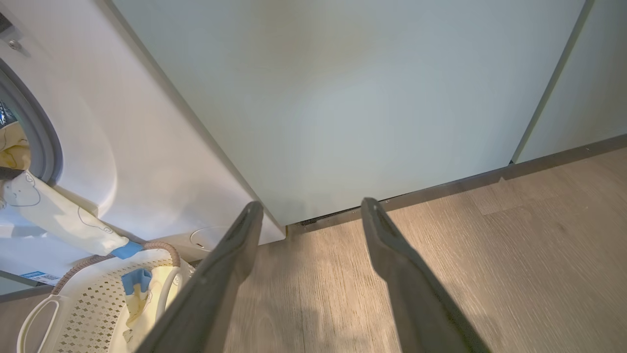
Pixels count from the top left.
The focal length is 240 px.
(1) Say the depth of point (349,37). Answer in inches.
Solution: 8.4 in
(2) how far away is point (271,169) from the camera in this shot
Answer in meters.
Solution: 0.328 m
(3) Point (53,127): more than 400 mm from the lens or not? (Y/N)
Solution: N
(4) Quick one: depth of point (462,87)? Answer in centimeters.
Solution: 27.4 cm
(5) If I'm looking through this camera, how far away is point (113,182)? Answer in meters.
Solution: 0.308 m
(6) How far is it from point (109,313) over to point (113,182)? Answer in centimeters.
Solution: 38.3 cm
